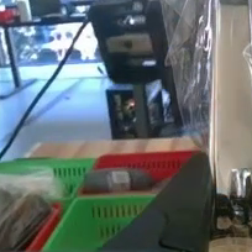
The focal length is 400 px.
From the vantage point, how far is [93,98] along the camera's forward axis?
4164 mm

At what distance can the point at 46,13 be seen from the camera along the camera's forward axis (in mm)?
4369

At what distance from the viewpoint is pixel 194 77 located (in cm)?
10.6

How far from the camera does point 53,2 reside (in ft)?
14.41

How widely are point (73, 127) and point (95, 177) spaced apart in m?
2.91

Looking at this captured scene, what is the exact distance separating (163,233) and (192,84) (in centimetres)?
5.2

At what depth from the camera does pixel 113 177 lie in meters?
0.51

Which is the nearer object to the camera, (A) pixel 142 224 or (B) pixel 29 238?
(A) pixel 142 224

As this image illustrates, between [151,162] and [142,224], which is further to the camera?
[151,162]

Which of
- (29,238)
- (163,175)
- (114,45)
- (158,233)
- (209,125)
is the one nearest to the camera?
(158,233)

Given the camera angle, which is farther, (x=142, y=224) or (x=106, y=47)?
(x=106, y=47)

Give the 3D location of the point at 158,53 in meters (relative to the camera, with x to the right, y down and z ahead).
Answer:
(0.019, -0.042, 0.229)

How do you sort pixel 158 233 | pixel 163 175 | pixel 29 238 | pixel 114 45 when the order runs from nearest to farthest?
pixel 158 233 → pixel 114 45 → pixel 29 238 → pixel 163 175

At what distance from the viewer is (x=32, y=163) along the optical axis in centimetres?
61.1

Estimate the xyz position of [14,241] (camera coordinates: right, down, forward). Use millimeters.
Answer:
(-111, 118, 451)

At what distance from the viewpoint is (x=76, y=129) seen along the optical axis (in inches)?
133.47

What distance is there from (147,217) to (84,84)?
14.988 ft

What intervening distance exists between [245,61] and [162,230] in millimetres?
54

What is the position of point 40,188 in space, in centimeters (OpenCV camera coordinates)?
(-9.5, 7.1, 49.2)

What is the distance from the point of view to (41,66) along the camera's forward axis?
188.61 inches

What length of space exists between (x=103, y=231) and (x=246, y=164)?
1.355 ft

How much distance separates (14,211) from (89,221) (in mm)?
81

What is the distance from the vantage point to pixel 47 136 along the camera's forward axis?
10.739ft
